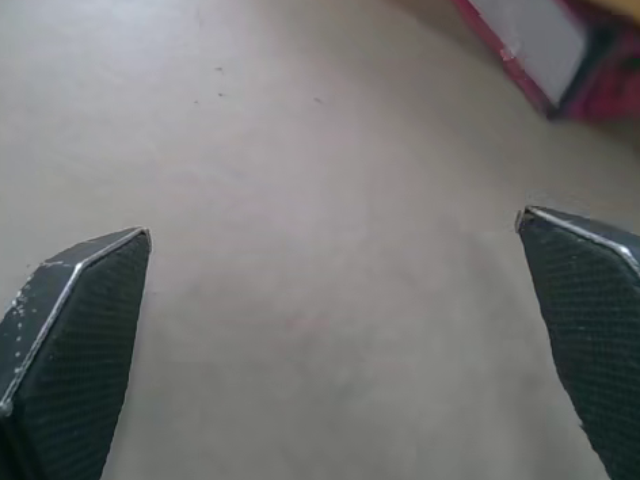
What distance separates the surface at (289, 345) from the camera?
10.7 cm
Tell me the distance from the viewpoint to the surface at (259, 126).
14.2 cm
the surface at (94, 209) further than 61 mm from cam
yes
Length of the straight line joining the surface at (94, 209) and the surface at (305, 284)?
5.0 cm
